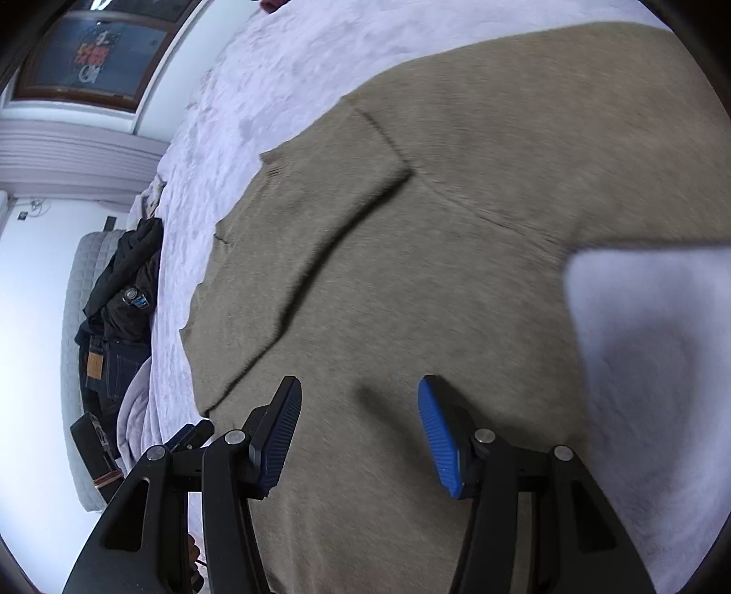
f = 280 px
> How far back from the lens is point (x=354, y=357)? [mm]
Roughly 154 millimetres.
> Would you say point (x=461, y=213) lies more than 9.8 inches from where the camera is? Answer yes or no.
no
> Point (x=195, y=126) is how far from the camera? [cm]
That's 58.7 centimetres.
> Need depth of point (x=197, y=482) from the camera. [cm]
Roughly 6.1 centimetres.
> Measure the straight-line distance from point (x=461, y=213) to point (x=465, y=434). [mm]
About 93 millimetres.
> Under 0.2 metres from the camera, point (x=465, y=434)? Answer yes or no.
yes
